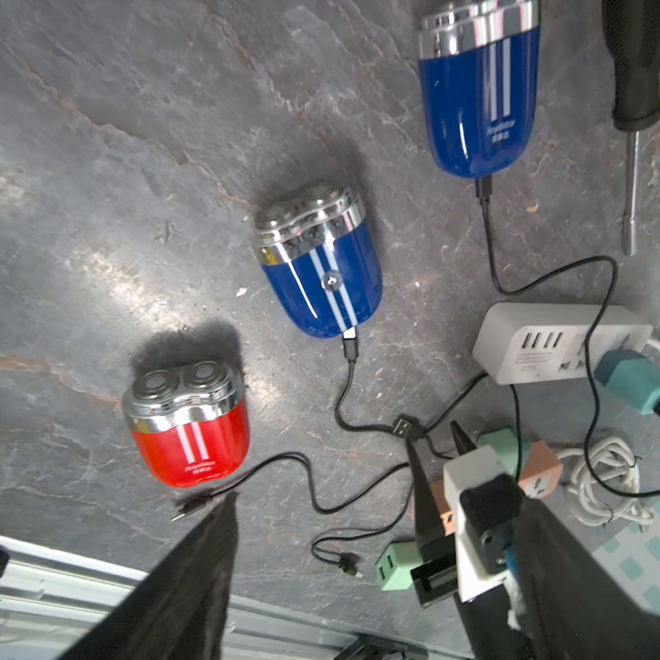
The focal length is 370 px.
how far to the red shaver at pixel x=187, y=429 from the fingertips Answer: 5.2 inches
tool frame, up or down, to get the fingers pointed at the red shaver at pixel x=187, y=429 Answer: down
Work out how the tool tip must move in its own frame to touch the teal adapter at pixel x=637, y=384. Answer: right: 7.9 inches / down: 3.1 inches / forward: 6.6 inches
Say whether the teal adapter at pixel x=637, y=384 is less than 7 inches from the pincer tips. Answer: no
